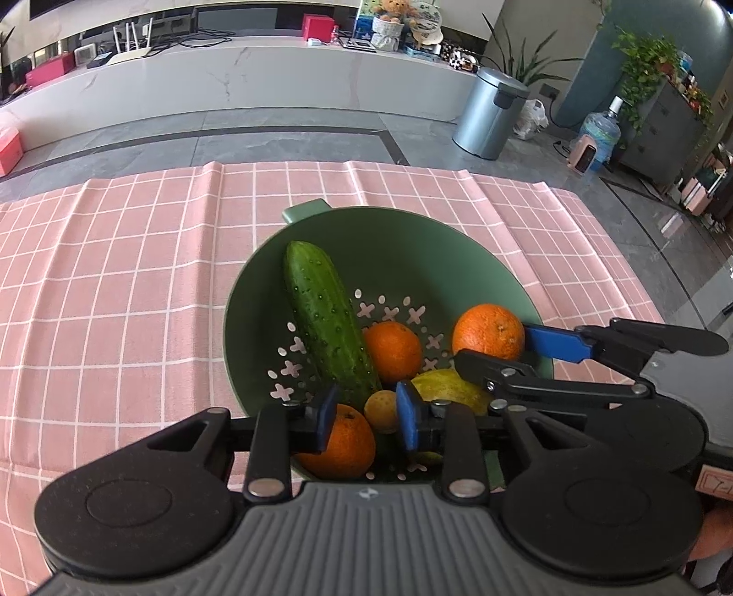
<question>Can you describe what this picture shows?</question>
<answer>A green colander holding a cucumber and several fruits sits on a pink checked tablecloth, with black gripper parts in the foreground and a room with a grey floor behind.</answer>
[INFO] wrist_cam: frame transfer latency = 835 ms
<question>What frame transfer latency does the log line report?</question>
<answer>The log line reports a frame transfer latency of 835 ms.</answer>
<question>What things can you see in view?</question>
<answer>Colander, cucumber, orange fruits, tablecloth, trash can, plants, water bottle</answer>
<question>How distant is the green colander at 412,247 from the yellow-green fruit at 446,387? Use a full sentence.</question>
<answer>The distance of the yellow-green fruit at 446,387 from the green colander at 412,247 is about 11.4 cm.</answer>
